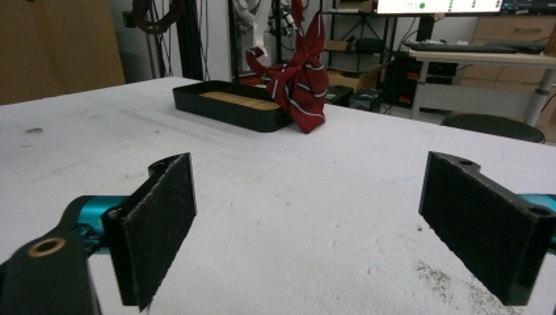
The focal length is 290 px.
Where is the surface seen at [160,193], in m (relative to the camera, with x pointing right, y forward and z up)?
(-0.032, 0.077, -0.010)

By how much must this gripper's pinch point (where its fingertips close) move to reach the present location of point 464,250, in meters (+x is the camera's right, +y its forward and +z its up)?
(0.046, -0.030, -0.021)

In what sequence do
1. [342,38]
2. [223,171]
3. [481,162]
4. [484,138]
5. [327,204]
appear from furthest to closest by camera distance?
[342,38] → [484,138] → [481,162] → [223,171] → [327,204]

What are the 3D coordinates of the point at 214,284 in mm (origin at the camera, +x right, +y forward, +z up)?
(-35, 158, -71)

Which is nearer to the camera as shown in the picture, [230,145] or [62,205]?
[62,205]

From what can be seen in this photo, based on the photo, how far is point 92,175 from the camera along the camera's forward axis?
26.4 centimetres

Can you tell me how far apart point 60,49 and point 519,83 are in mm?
2715

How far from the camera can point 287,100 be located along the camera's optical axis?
35.0cm

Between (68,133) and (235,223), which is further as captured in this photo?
(68,133)

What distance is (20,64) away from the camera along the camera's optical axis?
4.739 ft

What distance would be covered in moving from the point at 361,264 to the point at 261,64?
24.2cm

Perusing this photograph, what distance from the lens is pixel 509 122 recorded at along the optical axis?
107.6cm

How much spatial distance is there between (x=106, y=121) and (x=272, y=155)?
256 millimetres

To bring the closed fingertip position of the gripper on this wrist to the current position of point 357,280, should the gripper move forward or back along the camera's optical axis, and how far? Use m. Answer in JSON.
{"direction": "forward", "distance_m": 0.049}

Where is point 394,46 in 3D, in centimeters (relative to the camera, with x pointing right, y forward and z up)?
(117.6, 287.7, 111.8)

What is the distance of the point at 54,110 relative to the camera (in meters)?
0.442

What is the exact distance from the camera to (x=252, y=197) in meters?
0.235

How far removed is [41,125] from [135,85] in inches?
9.77

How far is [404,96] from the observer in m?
2.690

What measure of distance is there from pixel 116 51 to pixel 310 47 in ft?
6.142

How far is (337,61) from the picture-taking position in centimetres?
319.6

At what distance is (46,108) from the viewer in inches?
17.97

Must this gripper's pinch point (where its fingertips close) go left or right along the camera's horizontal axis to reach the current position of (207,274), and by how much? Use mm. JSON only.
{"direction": "left", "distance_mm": 49}

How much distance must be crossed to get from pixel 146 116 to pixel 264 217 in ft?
0.972

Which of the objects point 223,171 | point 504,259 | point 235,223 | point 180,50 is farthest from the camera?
point 180,50

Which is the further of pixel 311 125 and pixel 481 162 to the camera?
pixel 311 125

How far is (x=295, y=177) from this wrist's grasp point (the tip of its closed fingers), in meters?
0.153
